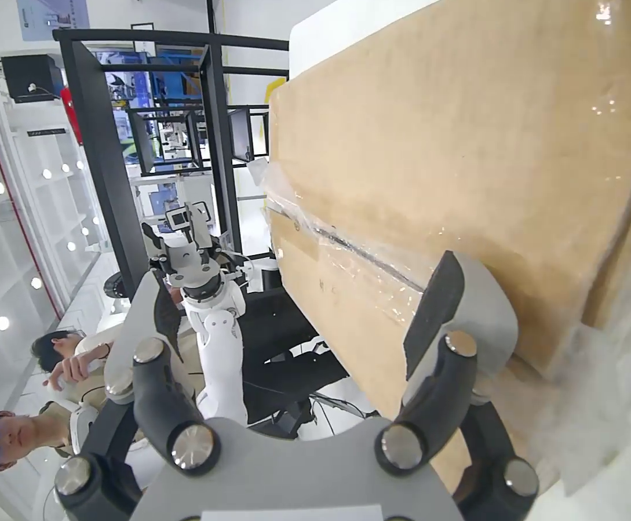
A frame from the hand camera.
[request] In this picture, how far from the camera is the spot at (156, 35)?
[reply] 62.5 centimetres
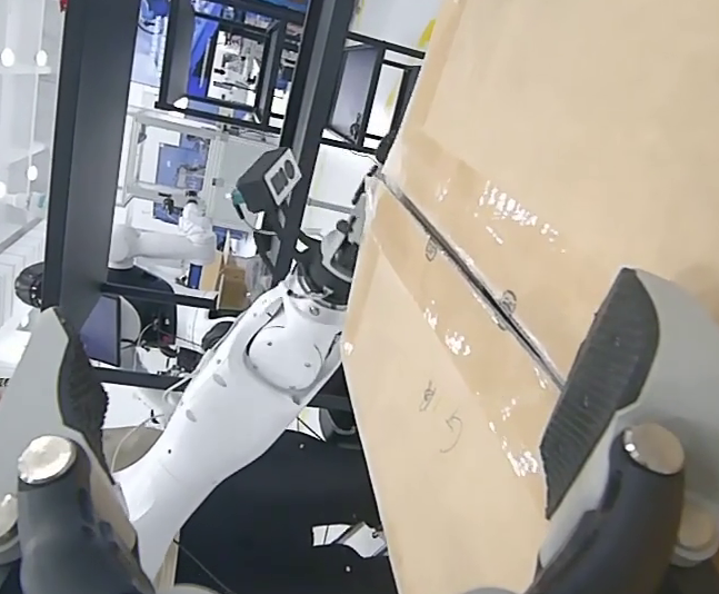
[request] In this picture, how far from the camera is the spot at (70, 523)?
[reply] 7.3 centimetres
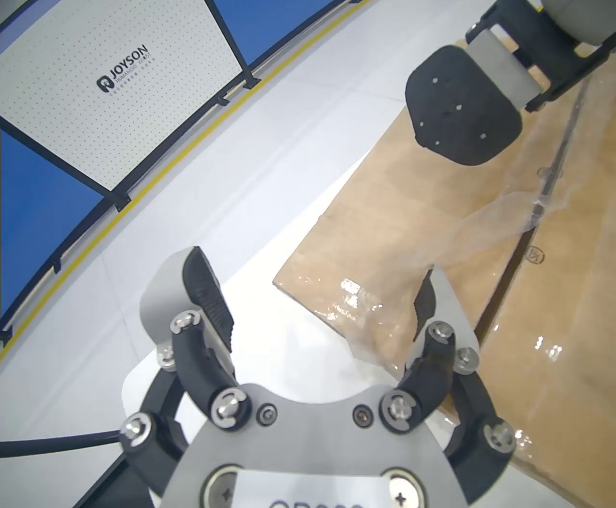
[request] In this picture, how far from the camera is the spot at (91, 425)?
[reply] 102.4 centimetres
